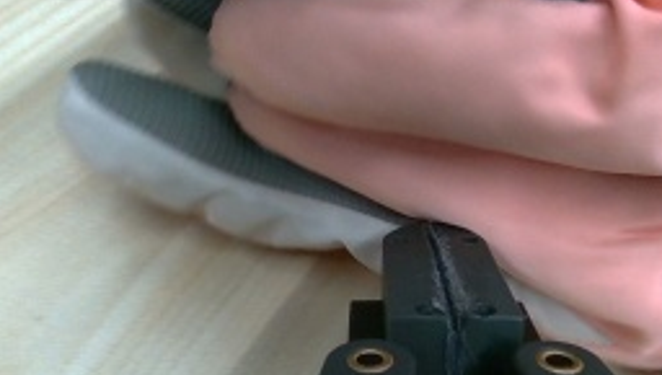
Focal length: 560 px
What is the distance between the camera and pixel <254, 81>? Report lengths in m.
Around 0.092 m.
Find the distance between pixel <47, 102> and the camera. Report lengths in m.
Somewhere near 0.157 m.
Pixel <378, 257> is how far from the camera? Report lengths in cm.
Pixel <378, 257> sits about 10.8 cm away.
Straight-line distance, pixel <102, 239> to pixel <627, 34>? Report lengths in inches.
Around 4.6 in, point to point.
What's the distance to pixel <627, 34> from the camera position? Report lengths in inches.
It's 2.9 in away.
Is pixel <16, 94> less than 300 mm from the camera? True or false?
True
